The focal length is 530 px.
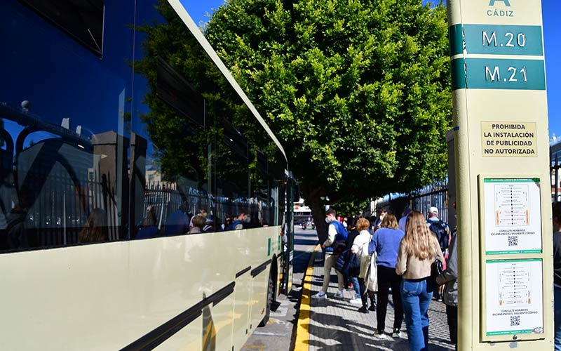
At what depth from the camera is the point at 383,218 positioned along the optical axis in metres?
7.84

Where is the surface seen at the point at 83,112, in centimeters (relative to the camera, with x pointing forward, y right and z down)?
(244, -91, -29)

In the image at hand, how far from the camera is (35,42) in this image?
6.95ft

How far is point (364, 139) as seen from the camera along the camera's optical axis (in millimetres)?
14859

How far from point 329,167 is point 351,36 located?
3.75 metres

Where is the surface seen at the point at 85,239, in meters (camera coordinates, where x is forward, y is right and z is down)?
(2.37, -0.87, 0.28)

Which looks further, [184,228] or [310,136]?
[310,136]

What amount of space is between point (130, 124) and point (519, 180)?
2.40 m

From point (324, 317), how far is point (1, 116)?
7.97 metres

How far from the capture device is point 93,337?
2.35 m

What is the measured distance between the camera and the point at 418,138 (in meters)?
15.7

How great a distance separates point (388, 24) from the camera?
48.8 ft

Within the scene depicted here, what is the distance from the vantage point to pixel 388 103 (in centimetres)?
1434

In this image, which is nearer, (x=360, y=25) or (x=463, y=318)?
(x=463, y=318)

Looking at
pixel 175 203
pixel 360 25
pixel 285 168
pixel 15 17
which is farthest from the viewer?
pixel 360 25

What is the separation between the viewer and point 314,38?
48.7 feet

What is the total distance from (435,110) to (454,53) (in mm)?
12516

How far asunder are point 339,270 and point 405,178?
730 cm

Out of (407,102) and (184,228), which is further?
(407,102)

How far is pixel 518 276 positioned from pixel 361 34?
39.4ft

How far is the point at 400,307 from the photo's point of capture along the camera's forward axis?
738 cm

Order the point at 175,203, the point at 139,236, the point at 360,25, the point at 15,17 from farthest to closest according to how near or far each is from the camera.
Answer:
the point at 360,25, the point at 175,203, the point at 139,236, the point at 15,17

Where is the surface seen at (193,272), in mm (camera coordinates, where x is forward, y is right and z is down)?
(3875, -634, 706)
